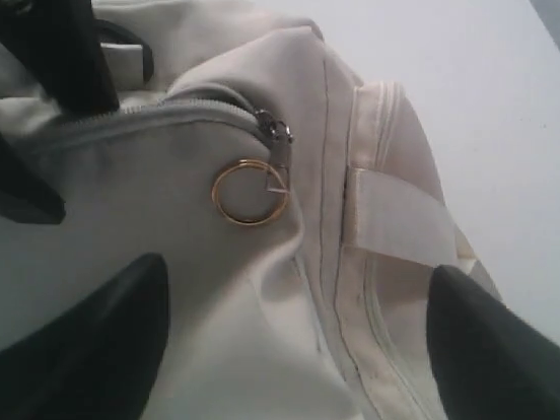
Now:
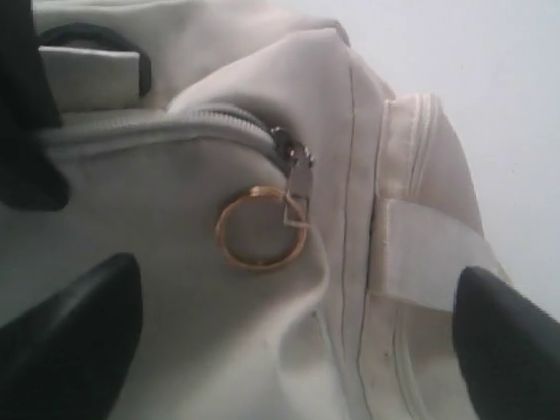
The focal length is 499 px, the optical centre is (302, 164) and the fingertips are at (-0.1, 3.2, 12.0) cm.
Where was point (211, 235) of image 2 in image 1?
[207, 199]
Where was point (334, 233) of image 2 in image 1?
[312, 196]
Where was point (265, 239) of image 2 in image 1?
[252, 202]
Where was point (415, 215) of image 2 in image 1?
[382, 183]
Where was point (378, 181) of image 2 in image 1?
[349, 154]
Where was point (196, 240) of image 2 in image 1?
[194, 204]
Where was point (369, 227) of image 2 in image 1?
[343, 192]
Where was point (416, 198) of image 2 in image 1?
[382, 169]
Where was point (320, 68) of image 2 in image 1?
[297, 60]
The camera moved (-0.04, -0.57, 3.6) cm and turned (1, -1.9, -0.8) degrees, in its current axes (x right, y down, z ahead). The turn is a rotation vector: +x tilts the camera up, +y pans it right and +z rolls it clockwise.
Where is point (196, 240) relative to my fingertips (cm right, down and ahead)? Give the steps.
Same point in image 1: (194, 204)
Lens distortion: small
Without the rotation = (194, 204) rotated by (-1, 1.9, 0.8) degrees = (210, 211)
Shift in y = 211 - 240 = -29 px
Pixels from centre = 211 - 164 = 47 px
Depth = (focal length * move down - pixels from centre * move ahead) / shift = (499 * (-0.57) - 47 * 3.6) / (-29) = (-284.43 - 169.2) / (-29) = -453.63 / (-29) = 15.6 cm
Right of the camera = (x - centre x) * depth / focal length = (196 - 302) * 15.6 / 499 = -3.3 cm
Down from the camera = (y - centre y) * depth / focal length = (240 - 164) * 15.6 / 499 = 2.4 cm
Offset = (right, down, depth) - fingertips = (-3.3, 2.4, 15.6) - (-0.1, 3.2, 12.0) = (-3.2, -0.8, 3.6) cm
Between the fingers? no
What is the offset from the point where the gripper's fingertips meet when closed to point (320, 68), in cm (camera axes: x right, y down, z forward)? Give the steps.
Same point in image 1: (297, 60)
Lens distortion: small
Without the rotation = (297, 60) rotated by (-1, 1.9, 0.8) degrees = (315, 69)
Shift in x = 315 - 320 = -5 px, too small to triangulate
Depth ≈ 18.9 cm
Right of the camera = (x - centre x) * depth / focal length = (320 - 302) * 18.9 / 499 = 0.7 cm
Down from the camera = (y - centre y) * depth / focal length = (68 - 164) * 18.9 / 499 = -3.6 cm
Offset = (right, down, depth) - fingertips = (0.7, -3.6, 18.9) - (-0.1, 3.2, 12.0) = (0.8, -6.8, 6.9) cm
Between the fingers? no
